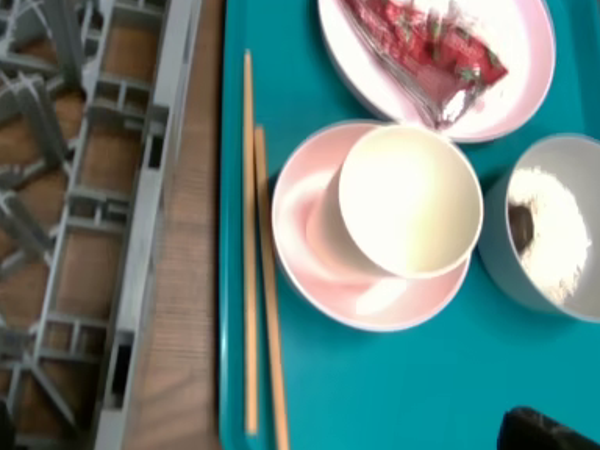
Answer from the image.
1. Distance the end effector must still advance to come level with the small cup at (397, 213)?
0.158 m
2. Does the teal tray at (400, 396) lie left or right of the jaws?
right
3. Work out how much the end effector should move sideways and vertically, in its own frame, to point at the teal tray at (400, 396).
right by 0.089 m; down by 0.150 m
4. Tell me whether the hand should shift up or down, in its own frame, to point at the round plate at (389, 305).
down
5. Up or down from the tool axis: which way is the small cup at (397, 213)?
down
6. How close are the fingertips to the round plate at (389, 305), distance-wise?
0.213 m
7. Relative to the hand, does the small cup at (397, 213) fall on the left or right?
right
